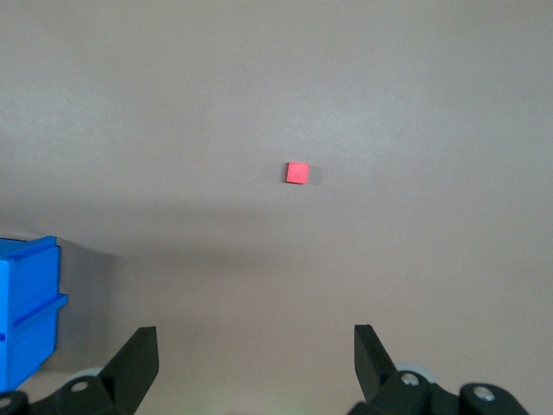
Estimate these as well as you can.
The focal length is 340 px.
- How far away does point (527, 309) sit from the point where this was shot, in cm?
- The depth is 64 cm.
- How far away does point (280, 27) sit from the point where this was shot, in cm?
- The depth is 59 cm.
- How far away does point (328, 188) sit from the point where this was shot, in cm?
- The depth is 62 cm.
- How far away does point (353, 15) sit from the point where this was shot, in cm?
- The depth is 58 cm.
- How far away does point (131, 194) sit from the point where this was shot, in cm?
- The depth is 63 cm.
